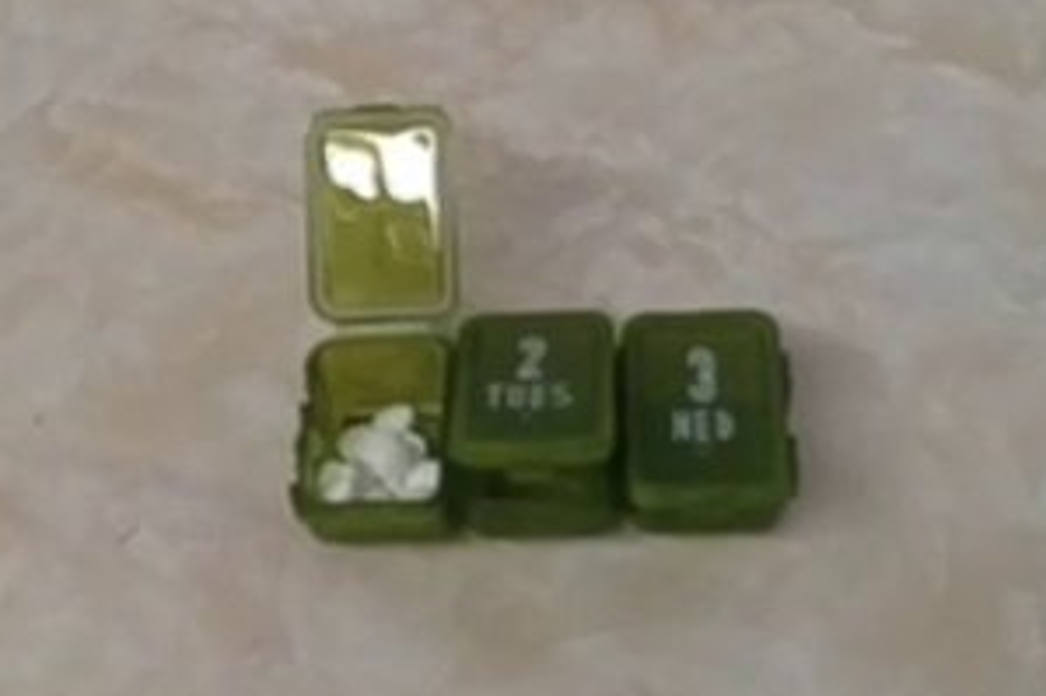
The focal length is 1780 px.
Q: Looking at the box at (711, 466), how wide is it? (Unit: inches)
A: 1.1 inches
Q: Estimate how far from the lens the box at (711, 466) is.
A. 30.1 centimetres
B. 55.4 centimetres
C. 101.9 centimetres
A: A.
